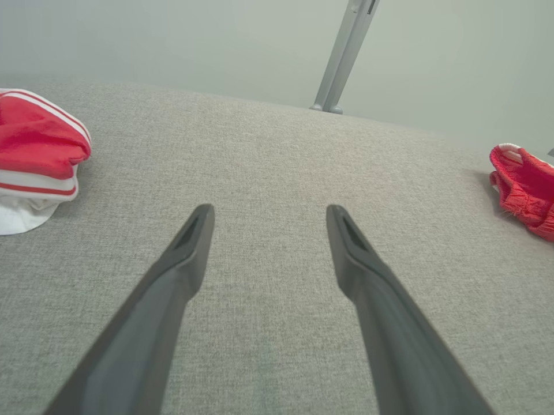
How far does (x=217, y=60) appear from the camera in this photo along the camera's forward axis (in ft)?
1.890

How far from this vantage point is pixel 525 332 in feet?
0.664

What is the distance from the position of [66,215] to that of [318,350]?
17.3 centimetres

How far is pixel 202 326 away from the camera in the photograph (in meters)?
0.150

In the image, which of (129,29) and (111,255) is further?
(129,29)

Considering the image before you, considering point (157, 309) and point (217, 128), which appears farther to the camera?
point (217, 128)

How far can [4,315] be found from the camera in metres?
0.127

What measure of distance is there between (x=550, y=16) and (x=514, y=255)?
2.515 feet

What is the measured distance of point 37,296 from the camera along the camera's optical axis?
0.136 meters

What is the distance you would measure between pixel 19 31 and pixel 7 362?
61.5 cm

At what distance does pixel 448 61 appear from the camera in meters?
0.694

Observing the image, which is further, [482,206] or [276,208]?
[482,206]

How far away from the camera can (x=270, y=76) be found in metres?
0.626

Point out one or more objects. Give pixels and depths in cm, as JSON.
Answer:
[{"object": "jersey", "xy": [7, 139], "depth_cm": 14.0}]

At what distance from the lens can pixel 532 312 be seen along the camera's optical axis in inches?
8.49

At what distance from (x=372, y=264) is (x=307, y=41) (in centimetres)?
62.6

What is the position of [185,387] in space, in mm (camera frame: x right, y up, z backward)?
(-43, -85, -131)

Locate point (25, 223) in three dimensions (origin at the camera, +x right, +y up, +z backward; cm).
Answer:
(-15.0, -1.0, -15.6)
